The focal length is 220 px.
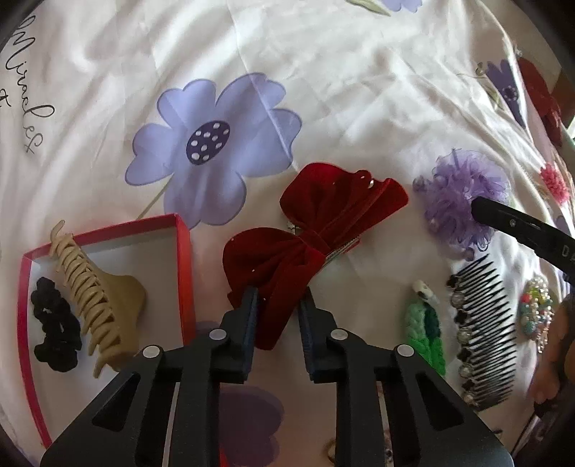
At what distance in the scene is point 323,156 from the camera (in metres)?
0.166

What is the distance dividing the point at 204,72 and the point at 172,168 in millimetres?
116

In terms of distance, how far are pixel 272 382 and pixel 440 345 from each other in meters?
0.110

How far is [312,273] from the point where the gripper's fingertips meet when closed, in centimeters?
2.9

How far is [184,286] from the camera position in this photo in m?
0.123

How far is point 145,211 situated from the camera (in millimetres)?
160

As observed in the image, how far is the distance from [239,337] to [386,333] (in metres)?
0.093

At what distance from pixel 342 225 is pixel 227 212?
0.281 feet

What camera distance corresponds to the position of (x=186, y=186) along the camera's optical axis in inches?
6.72

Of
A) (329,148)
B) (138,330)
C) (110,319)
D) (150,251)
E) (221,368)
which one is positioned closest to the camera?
(221,368)

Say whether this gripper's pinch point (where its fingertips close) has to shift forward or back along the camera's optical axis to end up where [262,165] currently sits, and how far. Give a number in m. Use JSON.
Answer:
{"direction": "forward", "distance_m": 0.037}

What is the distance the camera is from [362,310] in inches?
4.92

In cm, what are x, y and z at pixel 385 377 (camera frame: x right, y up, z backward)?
(3.9, -5.1, -6.2)

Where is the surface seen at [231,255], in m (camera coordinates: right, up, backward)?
(-0.030, -0.012, -0.141)

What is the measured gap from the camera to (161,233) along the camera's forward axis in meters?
0.146

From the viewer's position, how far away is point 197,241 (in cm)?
15.9

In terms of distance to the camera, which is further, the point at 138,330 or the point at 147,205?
the point at 147,205

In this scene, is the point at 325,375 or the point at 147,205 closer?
the point at 325,375

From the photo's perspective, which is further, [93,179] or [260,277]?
[93,179]

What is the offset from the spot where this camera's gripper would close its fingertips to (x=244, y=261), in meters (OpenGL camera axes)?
(-0.020, 0.020, -0.005)

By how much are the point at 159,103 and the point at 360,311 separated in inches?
9.79

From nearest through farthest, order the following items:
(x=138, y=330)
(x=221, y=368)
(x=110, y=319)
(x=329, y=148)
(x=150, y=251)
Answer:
(x=221, y=368) < (x=110, y=319) < (x=138, y=330) < (x=150, y=251) < (x=329, y=148)

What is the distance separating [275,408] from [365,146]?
20.3 cm

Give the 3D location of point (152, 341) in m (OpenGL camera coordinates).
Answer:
(-0.085, -0.070, -0.122)

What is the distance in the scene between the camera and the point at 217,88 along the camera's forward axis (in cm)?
18.1

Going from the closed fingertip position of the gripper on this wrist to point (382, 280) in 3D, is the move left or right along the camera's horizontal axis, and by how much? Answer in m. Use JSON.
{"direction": "right", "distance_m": 0.068}

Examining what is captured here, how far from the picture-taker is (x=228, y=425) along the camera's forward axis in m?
0.101
